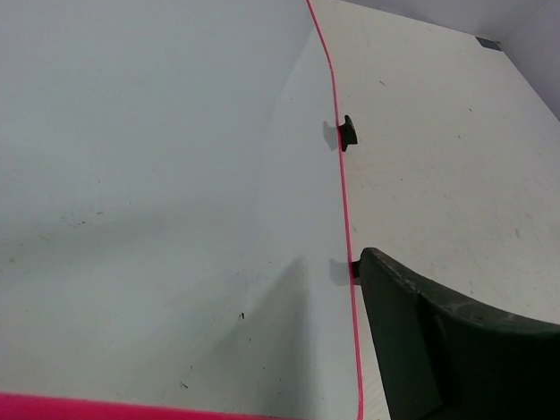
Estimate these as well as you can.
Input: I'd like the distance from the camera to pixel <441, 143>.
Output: 48.2 cm.
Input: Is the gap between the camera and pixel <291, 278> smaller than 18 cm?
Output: Nope.
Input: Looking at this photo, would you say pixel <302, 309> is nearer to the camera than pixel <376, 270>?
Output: Nope.
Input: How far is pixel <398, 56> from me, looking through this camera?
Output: 55.2 cm.
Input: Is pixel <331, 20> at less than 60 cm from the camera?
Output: Yep.
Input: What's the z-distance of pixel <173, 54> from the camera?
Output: 31.4 cm.
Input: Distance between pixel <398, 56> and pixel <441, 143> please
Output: 16.8 cm.
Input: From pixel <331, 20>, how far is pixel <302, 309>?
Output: 43.0 cm.
